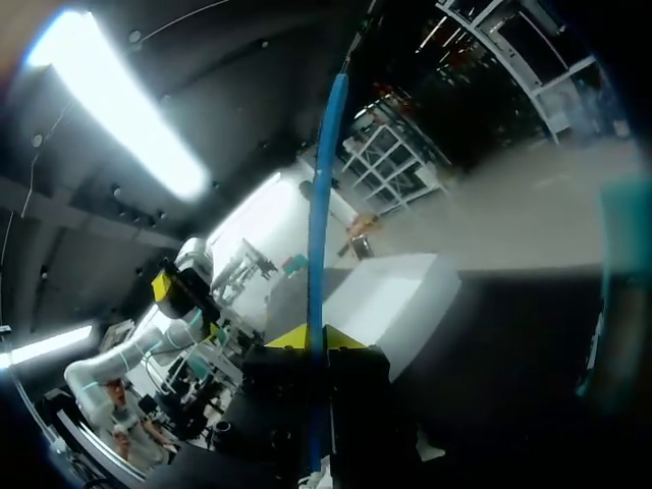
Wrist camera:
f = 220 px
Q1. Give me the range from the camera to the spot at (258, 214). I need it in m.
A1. That's 4.71 m.

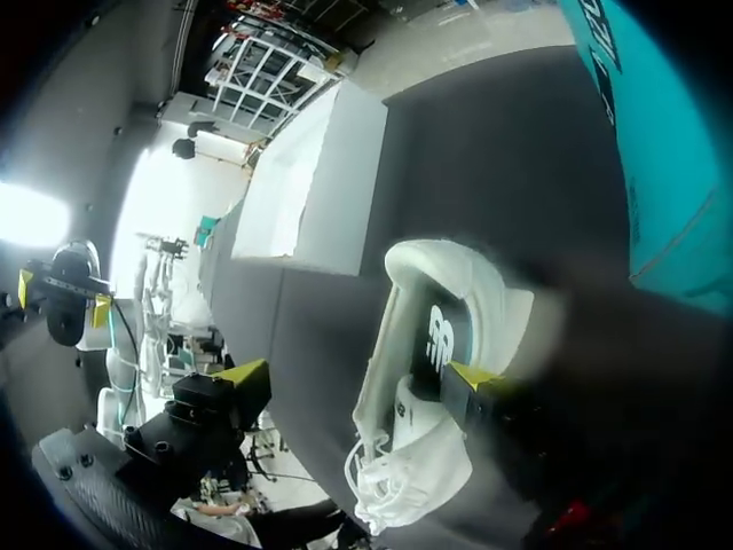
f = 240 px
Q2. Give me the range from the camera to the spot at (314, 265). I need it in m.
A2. That's 0.28 m.

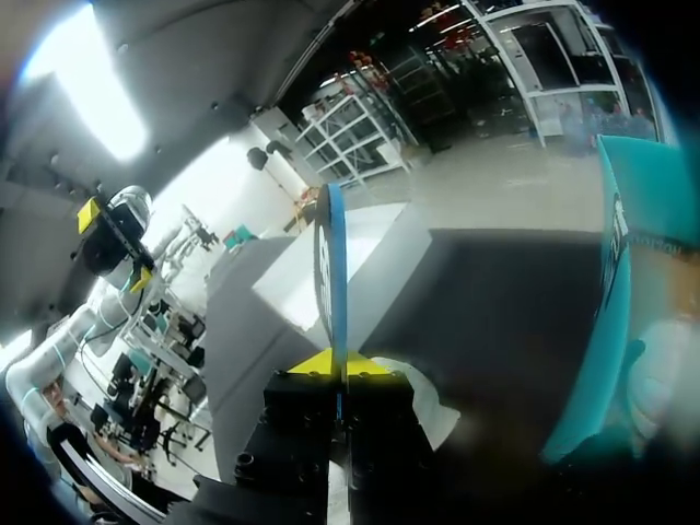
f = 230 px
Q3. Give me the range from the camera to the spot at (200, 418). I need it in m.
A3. That's 1.37 m.

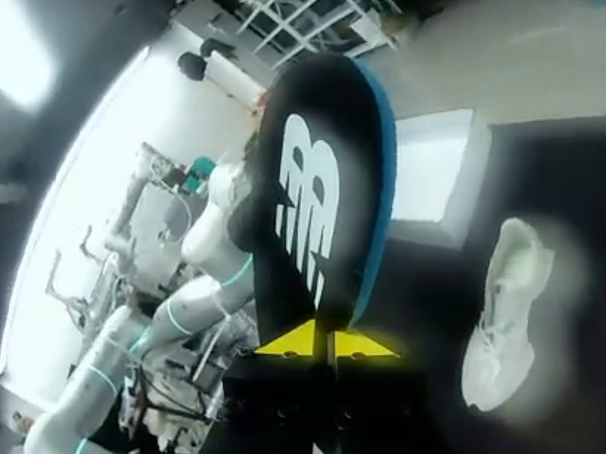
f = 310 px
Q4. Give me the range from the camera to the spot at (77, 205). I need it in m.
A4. That's 3.57 m.

